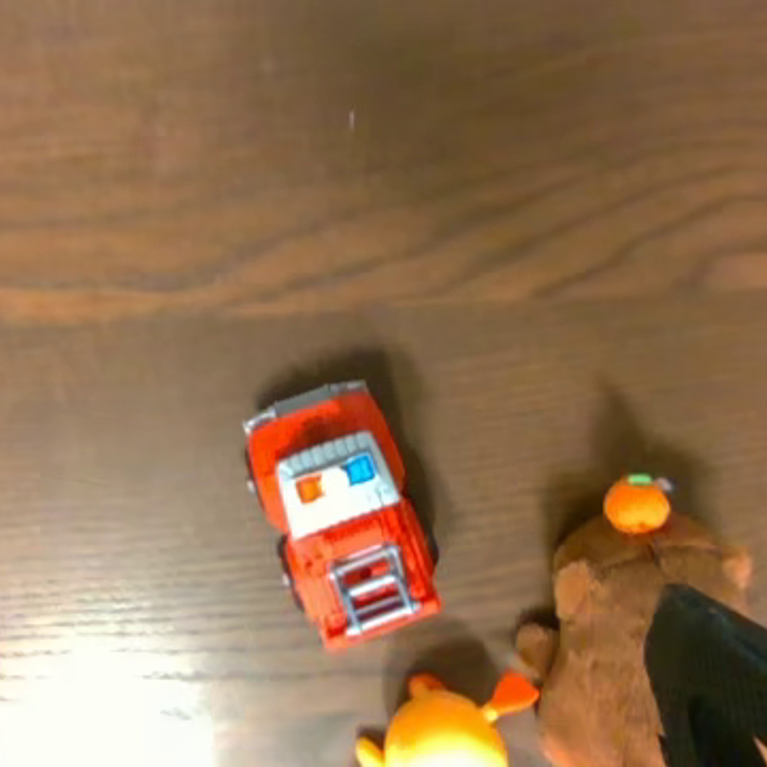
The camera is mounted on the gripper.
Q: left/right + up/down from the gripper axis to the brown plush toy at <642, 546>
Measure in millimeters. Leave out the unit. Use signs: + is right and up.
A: (130, -99)
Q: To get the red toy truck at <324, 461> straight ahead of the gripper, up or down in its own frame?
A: down
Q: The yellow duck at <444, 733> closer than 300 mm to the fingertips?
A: yes
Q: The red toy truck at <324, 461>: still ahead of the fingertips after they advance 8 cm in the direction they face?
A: yes
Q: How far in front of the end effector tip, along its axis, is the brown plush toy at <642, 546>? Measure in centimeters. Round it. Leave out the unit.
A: 15
